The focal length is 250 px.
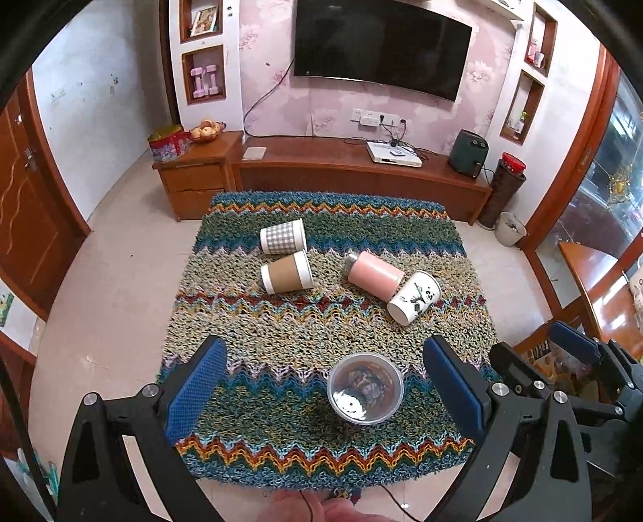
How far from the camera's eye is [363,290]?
1.537ft

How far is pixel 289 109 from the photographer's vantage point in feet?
4.56

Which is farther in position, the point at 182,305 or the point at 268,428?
the point at 182,305

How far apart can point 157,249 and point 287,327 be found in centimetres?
137.3

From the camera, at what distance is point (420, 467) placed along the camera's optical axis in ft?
0.89

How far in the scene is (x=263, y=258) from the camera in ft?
1.65

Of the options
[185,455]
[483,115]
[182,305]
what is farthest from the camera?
[483,115]

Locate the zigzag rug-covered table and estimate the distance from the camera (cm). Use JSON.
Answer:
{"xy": [322, 345], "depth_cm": 39.8}

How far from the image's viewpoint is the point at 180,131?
1075 millimetres

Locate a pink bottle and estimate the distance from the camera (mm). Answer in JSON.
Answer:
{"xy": [375, 275], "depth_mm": 425}

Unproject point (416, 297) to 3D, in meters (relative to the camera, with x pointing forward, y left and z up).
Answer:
(0.396, -0.160, -0.050)

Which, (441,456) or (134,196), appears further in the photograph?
(134,196)

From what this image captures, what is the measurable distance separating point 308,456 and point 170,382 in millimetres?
320

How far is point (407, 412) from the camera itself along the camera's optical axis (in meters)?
0.33

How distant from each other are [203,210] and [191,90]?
84.5 centimetres

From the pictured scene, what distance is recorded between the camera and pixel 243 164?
4.307 ft

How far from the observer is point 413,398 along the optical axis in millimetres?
347

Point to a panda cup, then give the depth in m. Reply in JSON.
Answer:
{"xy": [414, 297], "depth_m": 0.397}

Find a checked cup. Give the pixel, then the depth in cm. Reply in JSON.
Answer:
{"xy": [282, 237], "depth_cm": 46.8}

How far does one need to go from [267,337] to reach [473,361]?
0.39 meters

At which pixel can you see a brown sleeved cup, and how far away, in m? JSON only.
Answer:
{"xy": [287, 273], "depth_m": 0.415}

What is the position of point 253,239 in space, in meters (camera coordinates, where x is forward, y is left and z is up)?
(0.532, 0.152, 0.065)

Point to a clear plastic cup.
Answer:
[365,388]
